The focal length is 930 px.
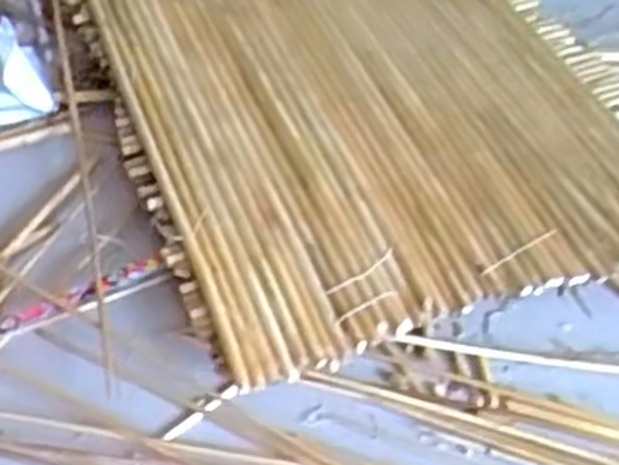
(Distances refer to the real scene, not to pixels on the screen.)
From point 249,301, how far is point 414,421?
146 millimetres

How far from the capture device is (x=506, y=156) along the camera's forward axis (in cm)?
78.1

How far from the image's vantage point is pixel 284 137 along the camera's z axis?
76.6 centimetres

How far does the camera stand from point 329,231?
0.708 metres

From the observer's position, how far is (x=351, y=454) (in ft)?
2.134

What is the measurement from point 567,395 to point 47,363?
0.381m

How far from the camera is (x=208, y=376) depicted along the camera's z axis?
0.673 meters

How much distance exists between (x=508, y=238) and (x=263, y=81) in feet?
0.814

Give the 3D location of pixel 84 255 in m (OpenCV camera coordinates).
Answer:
(-0.179, 0.018, 0.736)

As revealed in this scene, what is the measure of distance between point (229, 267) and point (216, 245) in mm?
22

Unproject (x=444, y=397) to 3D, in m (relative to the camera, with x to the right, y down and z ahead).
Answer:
(0.097, 0.119, 0.675)

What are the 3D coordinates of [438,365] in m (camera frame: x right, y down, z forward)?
(0.095, 0.098, 0.687)

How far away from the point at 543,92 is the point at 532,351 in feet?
0.821

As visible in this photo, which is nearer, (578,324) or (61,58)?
(578,324)

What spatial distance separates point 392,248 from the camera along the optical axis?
698mm

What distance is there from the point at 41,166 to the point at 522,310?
41.4cm

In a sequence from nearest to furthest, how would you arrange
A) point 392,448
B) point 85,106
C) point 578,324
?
point 392,448, point 578,324, point 85,106

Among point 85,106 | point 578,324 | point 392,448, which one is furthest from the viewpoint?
point 85,106

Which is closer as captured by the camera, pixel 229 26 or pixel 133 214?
pixel 133 214

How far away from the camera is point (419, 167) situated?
767 mm

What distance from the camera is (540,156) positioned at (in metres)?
0.783

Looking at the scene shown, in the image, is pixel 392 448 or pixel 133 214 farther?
pixel 133 214

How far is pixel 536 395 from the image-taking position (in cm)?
67.8
